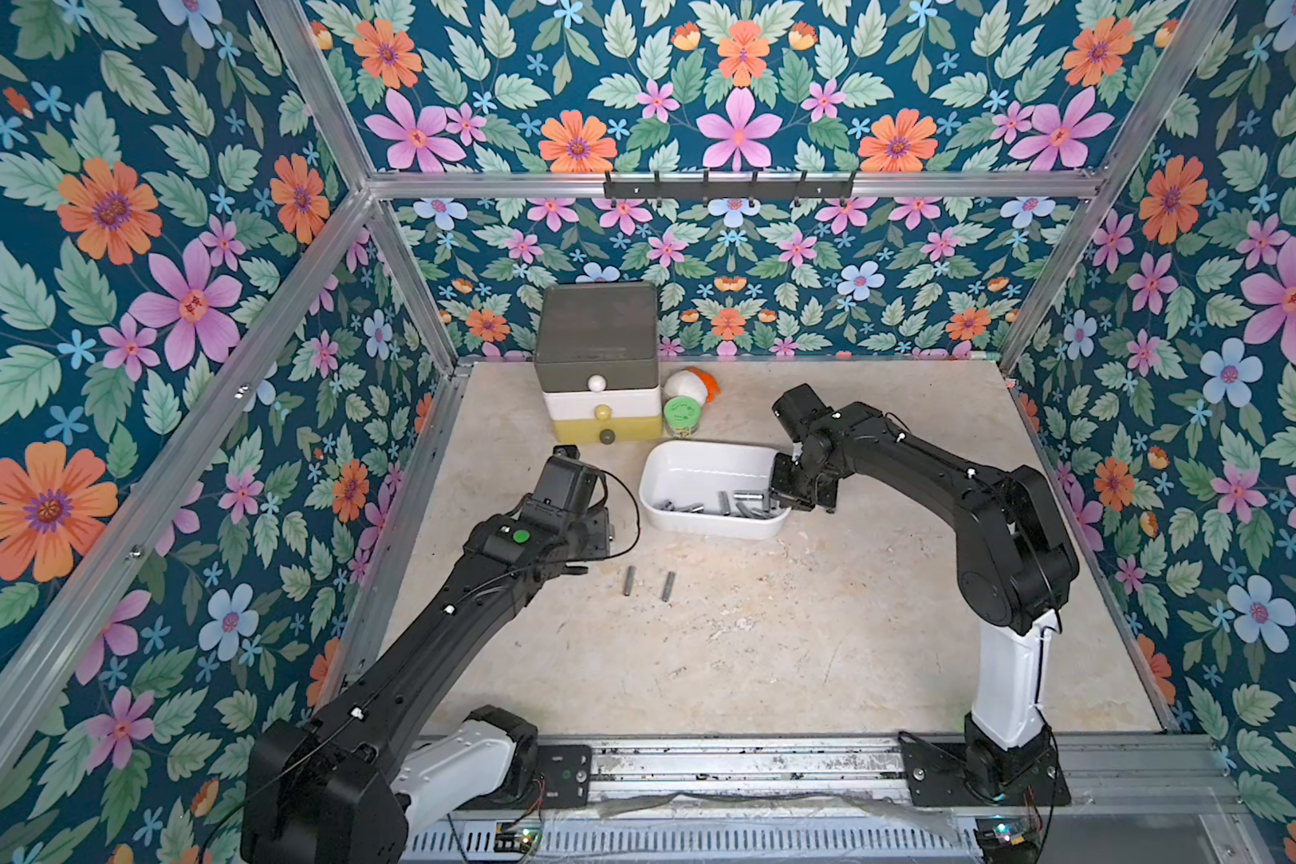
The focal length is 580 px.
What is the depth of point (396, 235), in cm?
102.2
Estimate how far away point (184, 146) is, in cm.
64.6
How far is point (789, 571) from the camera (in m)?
0.94
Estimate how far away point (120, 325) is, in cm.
57.6
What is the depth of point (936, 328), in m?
1.21
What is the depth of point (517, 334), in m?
1.22
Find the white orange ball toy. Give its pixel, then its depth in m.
(693, 383), 1.109 m
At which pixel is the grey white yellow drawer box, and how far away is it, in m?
(597, 357), 0.942 m
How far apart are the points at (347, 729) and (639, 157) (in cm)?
83.1
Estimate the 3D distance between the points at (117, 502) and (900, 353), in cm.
124.1
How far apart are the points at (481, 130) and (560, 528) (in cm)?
64.8
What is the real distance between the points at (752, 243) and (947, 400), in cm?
50.3
